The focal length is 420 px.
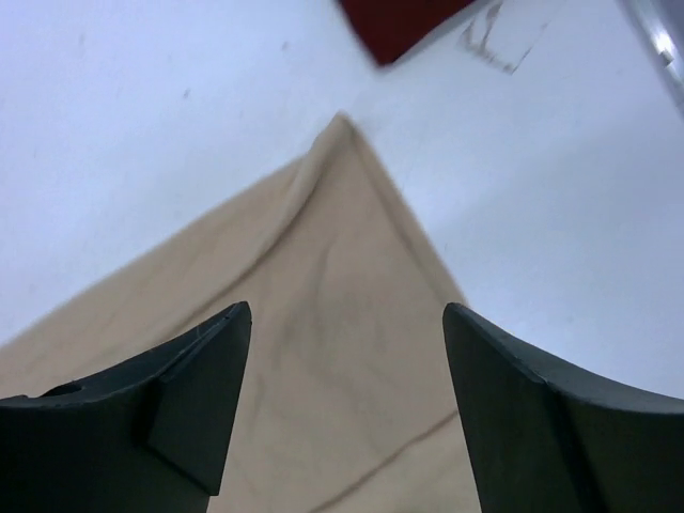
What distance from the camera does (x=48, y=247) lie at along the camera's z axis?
0.290m

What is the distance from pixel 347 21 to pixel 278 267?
171 mm

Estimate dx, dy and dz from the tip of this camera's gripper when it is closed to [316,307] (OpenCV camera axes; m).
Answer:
(-0.021, 0.012, 0.137)

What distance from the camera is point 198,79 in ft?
0.936

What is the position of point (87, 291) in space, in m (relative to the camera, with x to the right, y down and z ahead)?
(-0.184, 0.020, 0.290)

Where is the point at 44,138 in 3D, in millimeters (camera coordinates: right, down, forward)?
(-213, -87, 289)

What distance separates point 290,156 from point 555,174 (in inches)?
7.03

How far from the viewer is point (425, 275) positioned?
283 millimetres

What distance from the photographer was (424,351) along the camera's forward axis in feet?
0.933

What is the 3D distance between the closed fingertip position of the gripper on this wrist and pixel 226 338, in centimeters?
4.5

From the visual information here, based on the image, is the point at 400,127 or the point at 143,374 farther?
the point at 400,127

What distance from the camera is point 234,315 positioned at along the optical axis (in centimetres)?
12.9

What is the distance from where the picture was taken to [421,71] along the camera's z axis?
28.1 cm

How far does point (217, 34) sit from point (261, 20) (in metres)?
0.031

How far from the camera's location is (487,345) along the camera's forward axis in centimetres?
10.3

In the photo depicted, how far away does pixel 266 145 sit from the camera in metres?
0.285

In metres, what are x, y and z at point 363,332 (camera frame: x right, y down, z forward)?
(0.009, 0.047, 0.285)

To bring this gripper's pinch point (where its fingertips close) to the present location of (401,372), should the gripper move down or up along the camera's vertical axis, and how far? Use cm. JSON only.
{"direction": "down", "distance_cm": 5.6}

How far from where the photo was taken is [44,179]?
0.289m

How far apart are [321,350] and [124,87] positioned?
226 millimetres

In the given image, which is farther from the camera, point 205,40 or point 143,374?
point 205,40

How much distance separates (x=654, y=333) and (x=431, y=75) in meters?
0.230

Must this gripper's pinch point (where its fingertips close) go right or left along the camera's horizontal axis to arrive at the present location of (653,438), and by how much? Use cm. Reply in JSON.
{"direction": "right", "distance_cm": 3.7}

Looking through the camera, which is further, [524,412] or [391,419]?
[391,419]

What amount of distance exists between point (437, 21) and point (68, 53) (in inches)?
9.88
